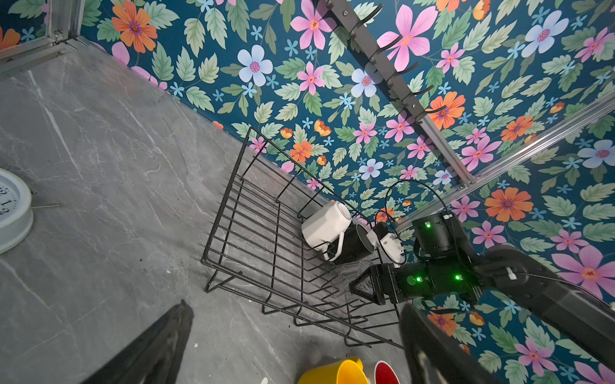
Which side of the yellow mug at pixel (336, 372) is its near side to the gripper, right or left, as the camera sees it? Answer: left
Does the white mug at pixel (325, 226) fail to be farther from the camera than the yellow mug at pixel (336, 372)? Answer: no
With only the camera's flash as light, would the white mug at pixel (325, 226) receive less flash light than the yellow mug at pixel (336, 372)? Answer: yes
